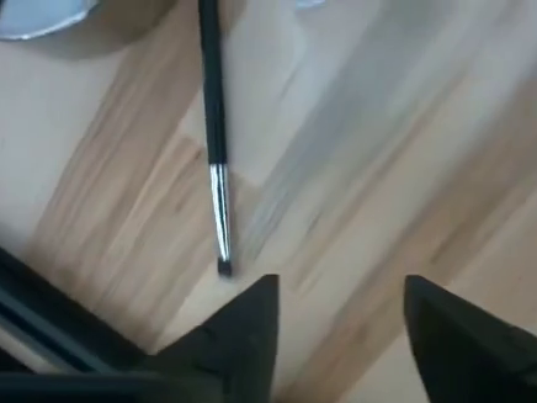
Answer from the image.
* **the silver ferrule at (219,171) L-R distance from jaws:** Left by 1.9 inches
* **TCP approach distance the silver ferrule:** 2.7 inches
